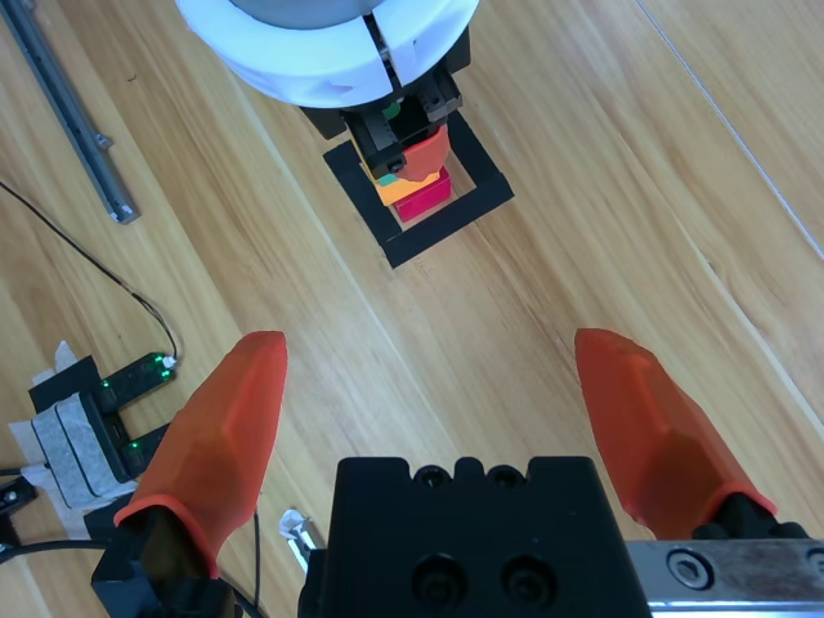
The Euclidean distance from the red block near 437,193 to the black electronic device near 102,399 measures 10.9 inches.
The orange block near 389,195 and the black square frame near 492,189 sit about 3.5 inches from each other.
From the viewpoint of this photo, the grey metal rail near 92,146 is 14.7 inches away.
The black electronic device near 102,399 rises 0.7 inches from the table.
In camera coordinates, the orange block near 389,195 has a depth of 12.4 inches.
